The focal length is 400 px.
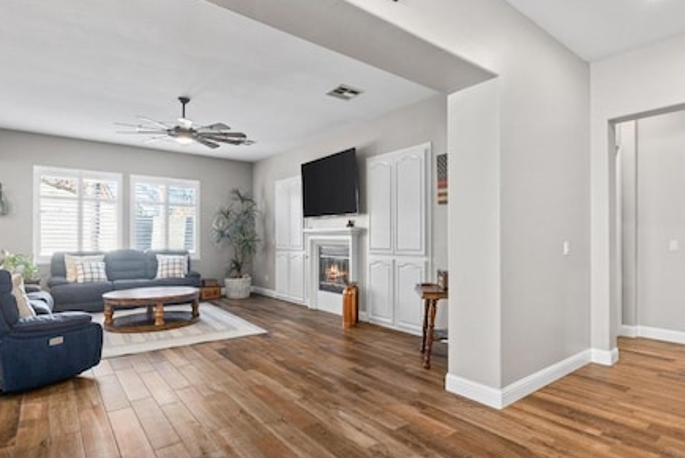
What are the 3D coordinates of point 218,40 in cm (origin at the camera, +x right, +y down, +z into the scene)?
(-100, -158, 359)

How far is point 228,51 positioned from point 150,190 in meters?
5.11

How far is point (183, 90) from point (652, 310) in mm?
5846

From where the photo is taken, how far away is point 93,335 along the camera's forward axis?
143 inches

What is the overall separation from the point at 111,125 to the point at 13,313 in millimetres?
3910

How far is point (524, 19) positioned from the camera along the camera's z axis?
2.86 metres

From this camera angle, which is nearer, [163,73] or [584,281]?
[584,281]

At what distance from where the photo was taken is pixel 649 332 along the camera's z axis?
4.04m

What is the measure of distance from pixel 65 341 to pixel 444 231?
363 centimetres

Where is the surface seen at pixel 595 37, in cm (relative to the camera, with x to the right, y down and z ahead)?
(208, -156, 305)

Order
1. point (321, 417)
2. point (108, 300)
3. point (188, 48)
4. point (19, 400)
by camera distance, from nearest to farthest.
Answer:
point (321, 417)
point (19, 400)
point (188, 48)
point (108, 300)

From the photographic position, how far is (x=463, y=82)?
9.09ft

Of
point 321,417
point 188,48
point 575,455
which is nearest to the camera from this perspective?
point 575,455

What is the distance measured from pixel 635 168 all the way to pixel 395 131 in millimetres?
2914

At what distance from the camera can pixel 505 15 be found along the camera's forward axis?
2.72 metres

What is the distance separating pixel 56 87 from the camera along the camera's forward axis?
4952 millimetres

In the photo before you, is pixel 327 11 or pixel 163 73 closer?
pixel 327 11

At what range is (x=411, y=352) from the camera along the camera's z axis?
12.8 ft

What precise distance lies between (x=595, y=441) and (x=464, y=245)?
4.76 feet

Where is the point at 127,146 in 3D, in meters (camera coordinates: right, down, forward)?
(-3.79, -1.47, 7.83)

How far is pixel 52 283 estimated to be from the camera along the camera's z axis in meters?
6.78

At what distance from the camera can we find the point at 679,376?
2895 millimetres

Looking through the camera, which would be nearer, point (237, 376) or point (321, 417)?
point (321, 417)
